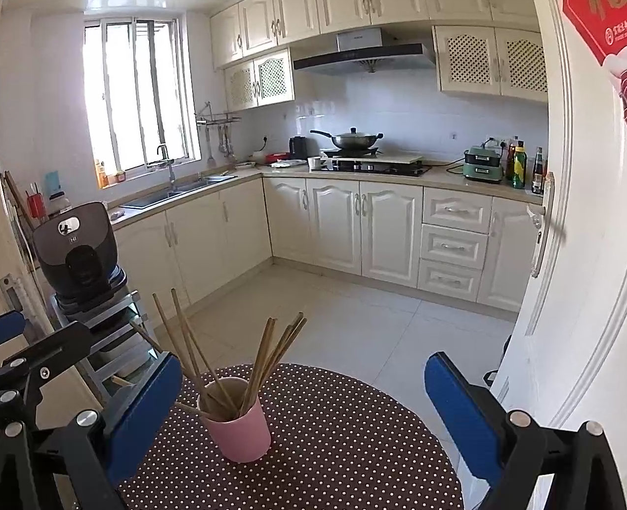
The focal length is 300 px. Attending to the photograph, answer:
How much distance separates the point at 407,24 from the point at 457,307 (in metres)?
1.79

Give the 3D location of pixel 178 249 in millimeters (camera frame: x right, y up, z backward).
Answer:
(-821, 43, -1729)

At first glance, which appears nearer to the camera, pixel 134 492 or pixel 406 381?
pixel 134 492

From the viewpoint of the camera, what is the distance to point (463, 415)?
8.2 cm

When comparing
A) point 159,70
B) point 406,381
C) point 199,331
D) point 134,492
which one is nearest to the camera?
point 134,492

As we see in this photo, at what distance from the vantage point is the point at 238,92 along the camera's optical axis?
7.814 ft

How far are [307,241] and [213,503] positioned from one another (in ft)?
6.63

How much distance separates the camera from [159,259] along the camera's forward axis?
5.347ft

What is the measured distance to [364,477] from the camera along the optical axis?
320 mm

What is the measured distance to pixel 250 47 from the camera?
6.557 ft

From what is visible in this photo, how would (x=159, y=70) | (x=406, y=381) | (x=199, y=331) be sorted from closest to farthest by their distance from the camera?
(x=406, y=381), (x=199, y=331), (x=159, y=70)

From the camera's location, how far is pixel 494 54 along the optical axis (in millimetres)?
1245

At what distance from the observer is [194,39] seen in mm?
2017

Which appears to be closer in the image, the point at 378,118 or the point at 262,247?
the point at 378,118

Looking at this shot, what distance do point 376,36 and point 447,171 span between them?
0.99 meters

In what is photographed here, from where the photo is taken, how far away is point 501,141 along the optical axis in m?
1.66

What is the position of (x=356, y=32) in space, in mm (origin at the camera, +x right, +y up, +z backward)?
(292, 1442, -1575)

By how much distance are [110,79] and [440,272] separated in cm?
267.5

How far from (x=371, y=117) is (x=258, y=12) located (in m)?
1.25

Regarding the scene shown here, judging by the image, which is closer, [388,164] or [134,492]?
[134,492]

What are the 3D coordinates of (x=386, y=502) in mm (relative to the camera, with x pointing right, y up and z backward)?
(95, -306, -280)

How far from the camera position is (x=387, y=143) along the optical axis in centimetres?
214.4

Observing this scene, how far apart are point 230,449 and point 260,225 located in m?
2.08
